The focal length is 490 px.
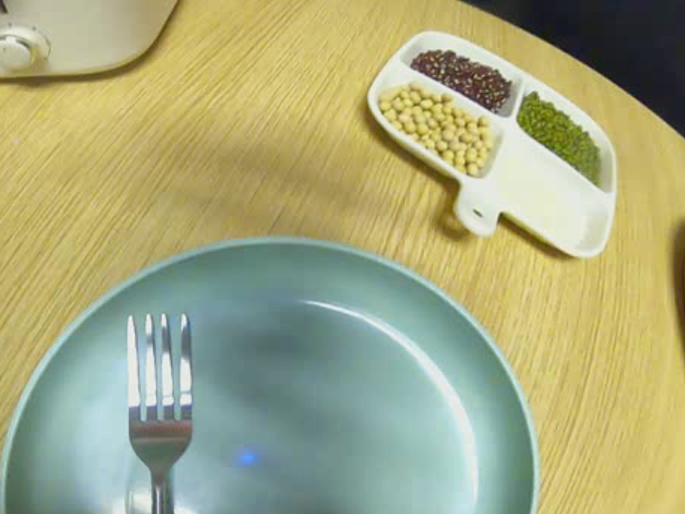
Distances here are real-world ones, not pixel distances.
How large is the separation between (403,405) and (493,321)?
81 millimetres

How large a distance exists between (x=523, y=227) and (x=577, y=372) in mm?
95

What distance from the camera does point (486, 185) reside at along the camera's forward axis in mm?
271

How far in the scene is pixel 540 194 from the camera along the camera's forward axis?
0.293 meters

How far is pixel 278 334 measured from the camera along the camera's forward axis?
0.200m

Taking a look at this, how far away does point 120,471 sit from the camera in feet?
0.521

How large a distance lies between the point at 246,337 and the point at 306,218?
0.276ft

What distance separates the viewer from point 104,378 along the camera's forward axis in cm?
16.9

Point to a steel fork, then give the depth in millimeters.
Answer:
(159, 513), 149 millimeters

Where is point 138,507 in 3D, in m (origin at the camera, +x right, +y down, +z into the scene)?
(-0.074, 0.111, 0.154)

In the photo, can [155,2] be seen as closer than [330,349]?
No

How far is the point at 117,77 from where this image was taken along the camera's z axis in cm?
27.2

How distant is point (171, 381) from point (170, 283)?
4.4 centimetres

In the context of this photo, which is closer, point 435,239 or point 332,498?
point 332,498

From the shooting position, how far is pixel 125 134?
0.819ft

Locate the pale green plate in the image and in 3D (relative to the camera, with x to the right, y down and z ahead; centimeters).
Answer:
(390,408), at (2.3, 7.1, 20.1)

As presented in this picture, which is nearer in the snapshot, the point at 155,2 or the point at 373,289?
the point at 373,289

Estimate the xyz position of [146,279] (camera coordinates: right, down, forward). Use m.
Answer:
(-0.073, 0.008, 0.173)

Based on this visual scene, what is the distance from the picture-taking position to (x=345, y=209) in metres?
0.259
